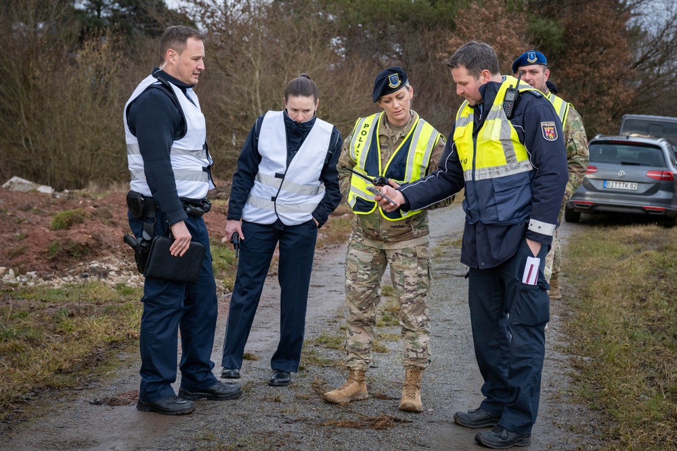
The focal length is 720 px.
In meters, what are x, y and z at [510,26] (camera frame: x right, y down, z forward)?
(6.57, -7.59, 27.39)

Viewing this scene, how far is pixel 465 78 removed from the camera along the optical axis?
411cm

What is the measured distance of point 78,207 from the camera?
10.7m

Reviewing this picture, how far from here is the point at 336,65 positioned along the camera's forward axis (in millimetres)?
20641

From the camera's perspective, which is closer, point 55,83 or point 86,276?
point 86,276

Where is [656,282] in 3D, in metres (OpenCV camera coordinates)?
(3.73, 0.67, 8.41)

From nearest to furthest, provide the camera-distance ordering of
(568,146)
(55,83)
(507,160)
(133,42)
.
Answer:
1. (507,160)
2. (568,146)
3. (55,83)
4. (133,42)

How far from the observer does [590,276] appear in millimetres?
9047

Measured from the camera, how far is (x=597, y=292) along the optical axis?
7930 millimetres

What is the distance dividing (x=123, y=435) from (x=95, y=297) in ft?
11.3

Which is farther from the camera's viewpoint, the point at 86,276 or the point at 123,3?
the point at 123,3

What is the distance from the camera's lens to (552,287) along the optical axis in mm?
7793

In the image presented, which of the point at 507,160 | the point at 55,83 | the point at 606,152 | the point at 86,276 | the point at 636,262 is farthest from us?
the point at 55,83

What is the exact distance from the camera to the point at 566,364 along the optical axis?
5477mm

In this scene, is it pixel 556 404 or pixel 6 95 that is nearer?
pixel 556 404

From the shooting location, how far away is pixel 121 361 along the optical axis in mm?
5355

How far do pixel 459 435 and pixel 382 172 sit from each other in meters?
1.65

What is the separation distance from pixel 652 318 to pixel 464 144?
3739 millimetres

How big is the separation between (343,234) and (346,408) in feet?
26.0

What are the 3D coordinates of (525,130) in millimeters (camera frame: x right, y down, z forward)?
(1039, -530, 3984)

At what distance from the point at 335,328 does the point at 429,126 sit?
2.47 metres

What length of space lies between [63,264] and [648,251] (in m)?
8.09

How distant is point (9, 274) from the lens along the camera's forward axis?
8086mm
